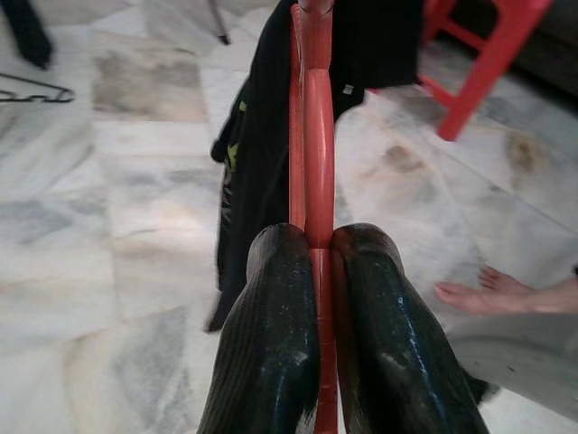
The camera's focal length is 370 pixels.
[INFO] the spot at [78, 234] z-depth: 82.6 cm.
[INFO] camera depth of the spot at [456, 122]: 109.1 cm.
[INFO] nearer the camera, the spot at [417, 216] or the spot at [450, 356]: The spot at [450, 356].
